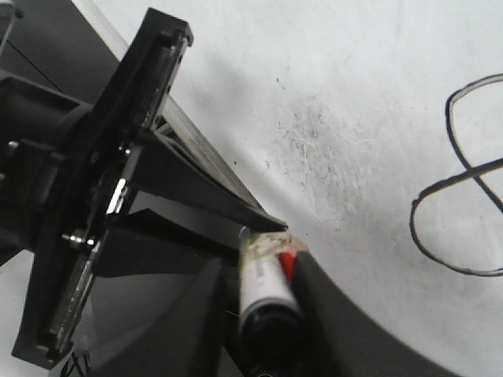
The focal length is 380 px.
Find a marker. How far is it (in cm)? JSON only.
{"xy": [271, 326], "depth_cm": 8.2}
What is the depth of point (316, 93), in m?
0.219
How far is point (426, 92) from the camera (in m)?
0.177
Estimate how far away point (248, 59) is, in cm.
25.0
